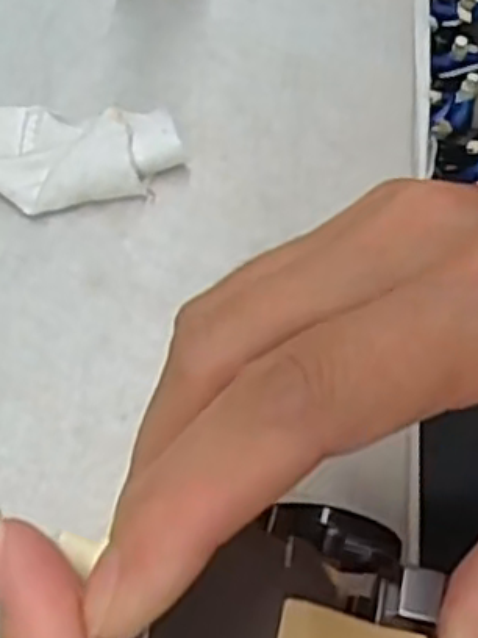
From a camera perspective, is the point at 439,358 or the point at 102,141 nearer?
the point at 439,358

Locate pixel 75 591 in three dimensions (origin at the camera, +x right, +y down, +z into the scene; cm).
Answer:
(-2.2, 3.7, 13.1)

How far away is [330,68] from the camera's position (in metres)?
0.295

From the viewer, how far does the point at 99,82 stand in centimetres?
30.2

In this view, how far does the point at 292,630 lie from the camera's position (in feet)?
0.485

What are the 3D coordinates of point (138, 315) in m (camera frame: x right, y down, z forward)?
(-0.028, -0.001, 0.260)

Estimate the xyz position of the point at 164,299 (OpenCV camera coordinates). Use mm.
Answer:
(-21, -6, 262)

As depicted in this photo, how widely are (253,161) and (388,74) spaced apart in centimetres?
5.5

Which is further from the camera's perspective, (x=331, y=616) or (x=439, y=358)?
(x=331, y=616)

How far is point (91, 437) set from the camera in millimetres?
247

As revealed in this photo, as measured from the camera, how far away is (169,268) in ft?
0.869

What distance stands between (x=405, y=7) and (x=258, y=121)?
71mm

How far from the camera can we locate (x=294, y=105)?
11.36 inches

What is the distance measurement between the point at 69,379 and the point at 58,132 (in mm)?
83

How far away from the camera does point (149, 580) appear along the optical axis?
12.6 centimetres

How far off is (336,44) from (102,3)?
83 mm

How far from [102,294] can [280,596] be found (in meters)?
0.132

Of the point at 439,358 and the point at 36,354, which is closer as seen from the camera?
the point at 439,358

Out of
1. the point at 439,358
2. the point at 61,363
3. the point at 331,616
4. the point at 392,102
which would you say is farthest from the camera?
the point at 392,102

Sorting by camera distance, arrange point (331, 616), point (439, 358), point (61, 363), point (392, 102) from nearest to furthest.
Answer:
1. point (439, 358)
2. point (331, 616)
3. point (61, 363)
4. point (392, 102)

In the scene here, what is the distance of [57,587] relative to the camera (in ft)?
0.428

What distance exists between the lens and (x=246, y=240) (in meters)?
0.267
